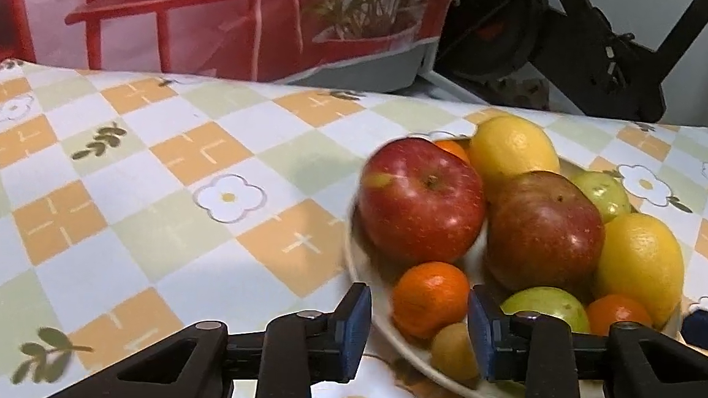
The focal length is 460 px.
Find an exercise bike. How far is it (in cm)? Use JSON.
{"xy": [502, 25], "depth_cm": 122.6}
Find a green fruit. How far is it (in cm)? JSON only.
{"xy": [553, 302], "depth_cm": 18.5}
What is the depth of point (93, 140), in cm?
27.4
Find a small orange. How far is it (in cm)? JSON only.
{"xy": [431, 293], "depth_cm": 19.5}
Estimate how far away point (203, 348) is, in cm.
8.5
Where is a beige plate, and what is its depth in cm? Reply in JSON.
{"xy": [366, 265], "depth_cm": 21.8}
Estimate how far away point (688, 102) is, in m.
1.218
